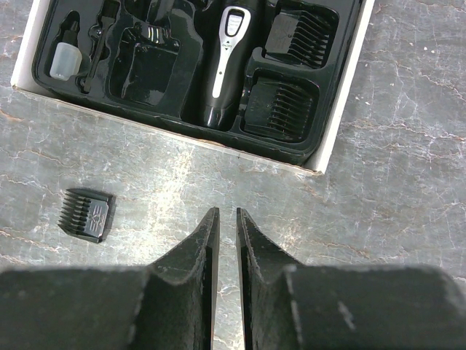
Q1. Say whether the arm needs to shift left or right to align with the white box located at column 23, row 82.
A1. Left.

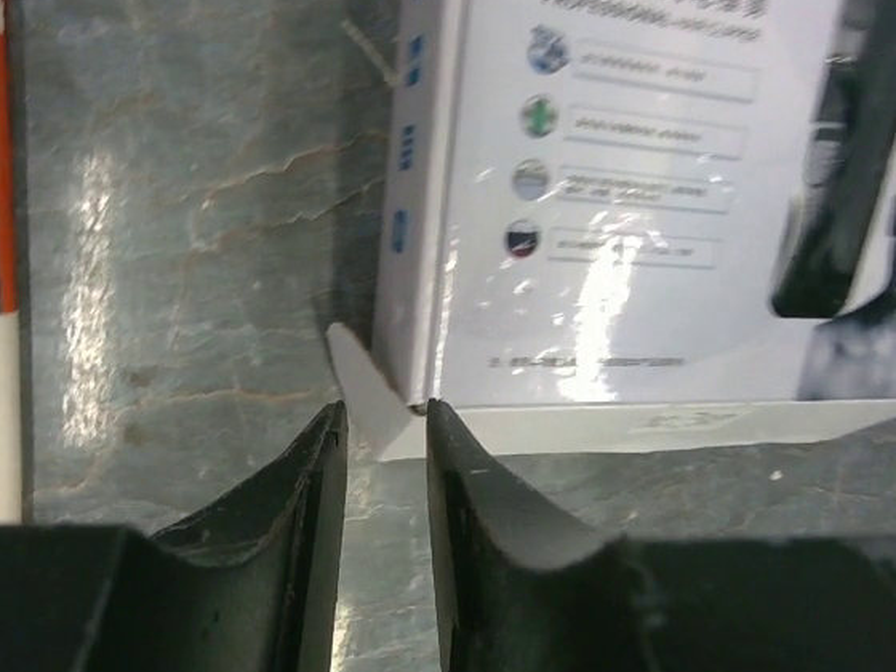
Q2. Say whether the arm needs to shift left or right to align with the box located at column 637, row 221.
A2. Right.

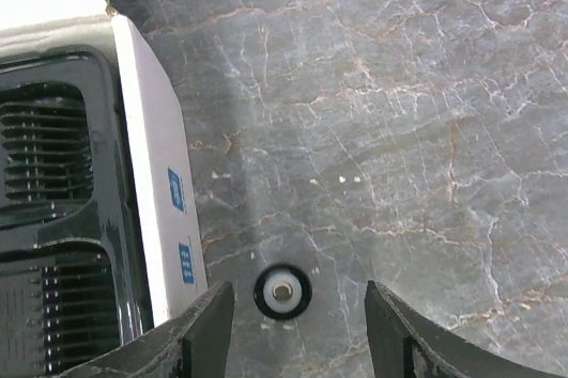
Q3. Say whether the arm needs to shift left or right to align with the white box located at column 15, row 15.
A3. Left.

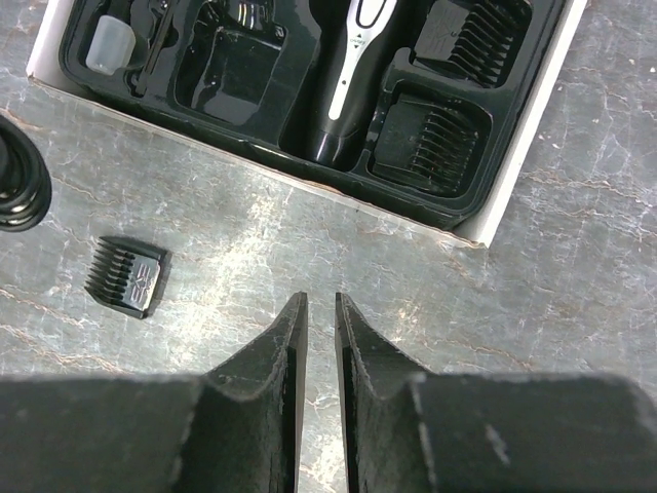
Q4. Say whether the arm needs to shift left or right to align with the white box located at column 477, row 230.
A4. Right.

